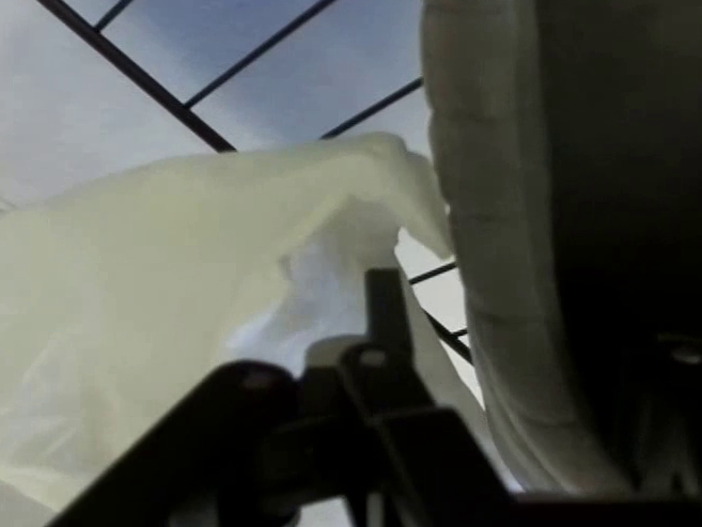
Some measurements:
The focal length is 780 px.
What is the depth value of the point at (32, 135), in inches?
About 21.2 inches.
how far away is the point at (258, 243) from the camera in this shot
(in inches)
Estimated at 6.7 inches.
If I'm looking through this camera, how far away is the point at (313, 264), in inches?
I'd say 6.7 inches.
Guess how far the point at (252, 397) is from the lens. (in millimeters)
It's roughly 115 millimeters from the lens.
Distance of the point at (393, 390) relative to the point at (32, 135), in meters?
Straight line: 0.489 meters.
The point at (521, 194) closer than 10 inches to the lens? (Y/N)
Y.
